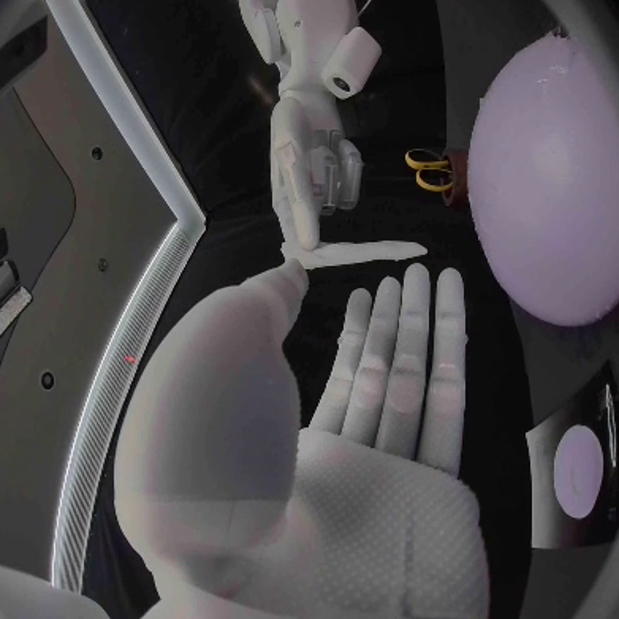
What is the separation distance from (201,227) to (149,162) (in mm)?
534

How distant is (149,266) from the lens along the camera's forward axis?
1.111 metres

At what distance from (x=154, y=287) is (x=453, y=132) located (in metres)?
1.529

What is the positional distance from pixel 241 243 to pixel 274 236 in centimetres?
22.7

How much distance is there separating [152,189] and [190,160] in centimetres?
28.4

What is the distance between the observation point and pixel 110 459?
0.737m

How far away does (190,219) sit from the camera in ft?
4.396

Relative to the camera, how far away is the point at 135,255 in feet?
3.340

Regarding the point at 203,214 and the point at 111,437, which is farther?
the point at 203,214

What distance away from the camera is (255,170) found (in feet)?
3.591

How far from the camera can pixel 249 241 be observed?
1.105m

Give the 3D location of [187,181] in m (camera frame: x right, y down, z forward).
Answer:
(-0.830, -0.737, 1.258)

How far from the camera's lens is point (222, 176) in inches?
46.47

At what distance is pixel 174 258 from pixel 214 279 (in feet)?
1.493

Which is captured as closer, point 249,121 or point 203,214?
point 249,121

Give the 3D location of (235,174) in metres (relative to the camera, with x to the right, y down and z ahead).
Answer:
(-0.430, -0.651, 1.148)

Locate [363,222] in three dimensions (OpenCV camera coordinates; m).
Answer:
(0.221, -0.287, 0.847)

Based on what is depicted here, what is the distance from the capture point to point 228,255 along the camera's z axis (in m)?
1.129

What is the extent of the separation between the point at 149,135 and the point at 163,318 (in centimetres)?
96.7

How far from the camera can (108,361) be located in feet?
2.805

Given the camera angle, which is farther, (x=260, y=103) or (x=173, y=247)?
(x=173, y=247)
